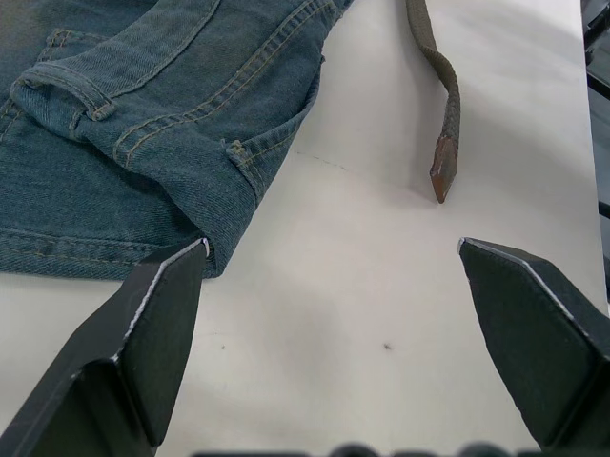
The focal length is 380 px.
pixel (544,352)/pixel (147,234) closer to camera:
pixel (544,352)
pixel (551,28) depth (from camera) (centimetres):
39.4
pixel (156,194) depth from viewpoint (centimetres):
16.8
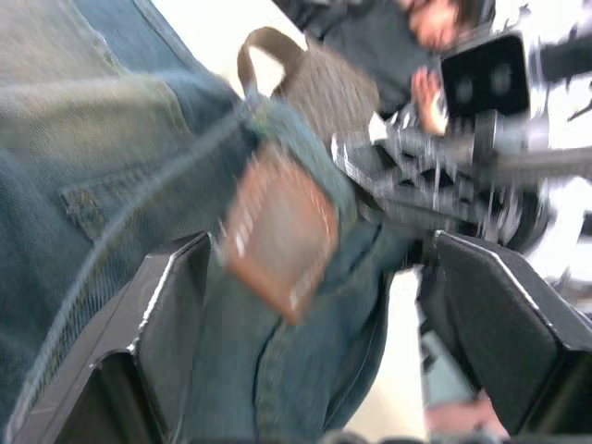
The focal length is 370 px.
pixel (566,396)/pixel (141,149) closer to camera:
pixel (566,396)
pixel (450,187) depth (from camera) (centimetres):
12.2
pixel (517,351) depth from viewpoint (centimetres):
6.7
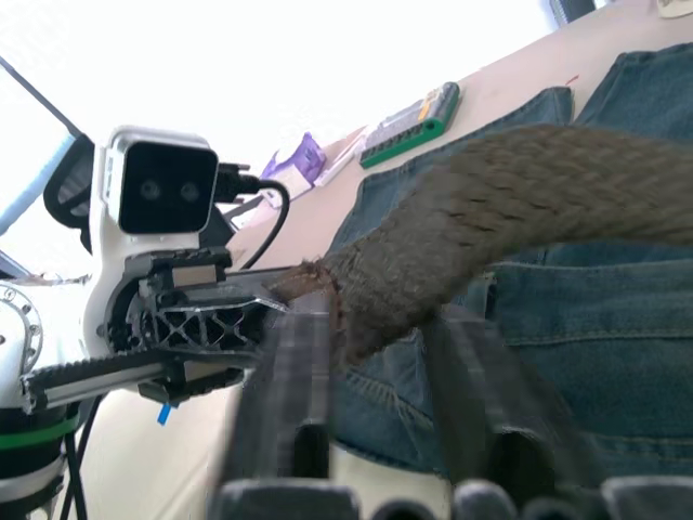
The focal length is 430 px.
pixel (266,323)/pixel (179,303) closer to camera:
pixel (266,323)
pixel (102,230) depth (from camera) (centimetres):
17.3
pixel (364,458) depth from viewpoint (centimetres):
24.5
